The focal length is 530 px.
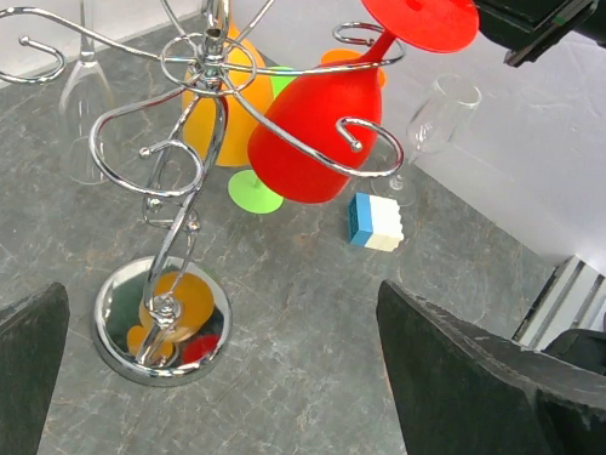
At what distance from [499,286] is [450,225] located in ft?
0.346

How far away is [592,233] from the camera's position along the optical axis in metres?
0.769

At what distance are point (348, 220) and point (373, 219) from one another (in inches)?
1.64

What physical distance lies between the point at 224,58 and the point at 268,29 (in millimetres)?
663

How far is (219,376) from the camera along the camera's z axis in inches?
20.53

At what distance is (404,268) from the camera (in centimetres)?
68.7

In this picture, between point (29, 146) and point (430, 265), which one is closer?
point (29, 146)

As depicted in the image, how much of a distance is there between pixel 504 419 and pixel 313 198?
12.73 inches

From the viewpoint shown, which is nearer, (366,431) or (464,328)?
(464,328)

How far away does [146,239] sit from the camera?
1.941 ft

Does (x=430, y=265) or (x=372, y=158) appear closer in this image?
(x=430, y=265)

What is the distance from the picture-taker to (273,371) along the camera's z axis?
544 millimetres

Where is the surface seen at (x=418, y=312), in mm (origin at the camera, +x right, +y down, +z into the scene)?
(26, 19, 123)

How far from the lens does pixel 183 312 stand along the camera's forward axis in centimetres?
53.2

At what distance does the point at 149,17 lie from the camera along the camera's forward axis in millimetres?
847

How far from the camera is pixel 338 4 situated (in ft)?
2.679

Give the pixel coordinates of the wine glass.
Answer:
(307, 113)

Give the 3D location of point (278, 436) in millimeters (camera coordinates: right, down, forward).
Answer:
(-25, 201, 504)
